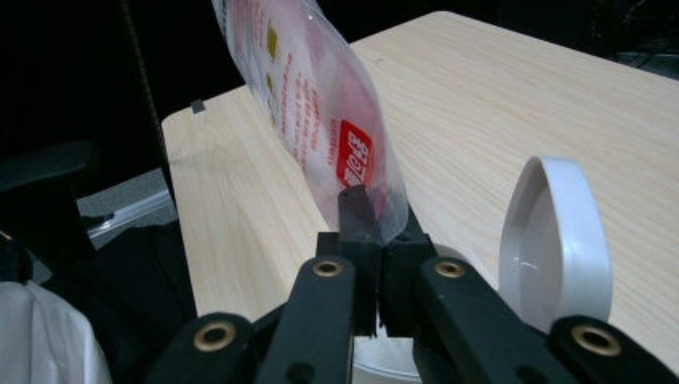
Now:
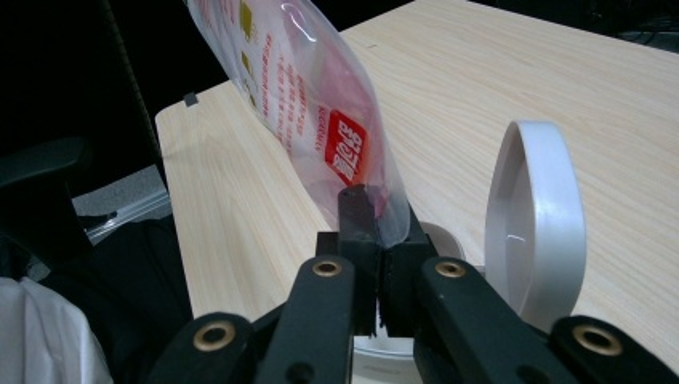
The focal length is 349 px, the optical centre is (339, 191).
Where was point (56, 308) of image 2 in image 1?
[61, 313]
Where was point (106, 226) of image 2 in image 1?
[102, 227]
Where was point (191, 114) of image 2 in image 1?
[198, 121]
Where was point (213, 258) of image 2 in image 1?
[220, 267]
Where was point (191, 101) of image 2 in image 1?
[198, 108]
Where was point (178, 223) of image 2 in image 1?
[184, 230]
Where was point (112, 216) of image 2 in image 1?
[109, 218]
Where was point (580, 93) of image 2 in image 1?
[584, 116]
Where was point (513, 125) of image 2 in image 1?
[534, 159]
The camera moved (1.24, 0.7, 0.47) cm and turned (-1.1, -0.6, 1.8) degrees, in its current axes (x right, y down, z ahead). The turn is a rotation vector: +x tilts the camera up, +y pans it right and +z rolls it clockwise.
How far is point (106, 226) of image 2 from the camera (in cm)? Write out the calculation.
In image 1: (102, 227)
Lens distortion: small
Without the rotation = (102, 227) rotated by (1.1, 0.6, -1.8) degrees = (109, 227)
Shift in x = 109 - 106 = 3 px, too small to triangulate
Depth by eye ≈ 133.2 cm
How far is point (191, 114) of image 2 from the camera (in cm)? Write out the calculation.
In image 1: (198, 121)
Lens distortion: small
Without the rotation = (198, 121) rotated by (1.1, 0.6, -1.8) degrees = (199, 119)
Shift in x = 199 - 191 = 8 px, too small to triangulate
Depth by eye ≈ 56.3 cm
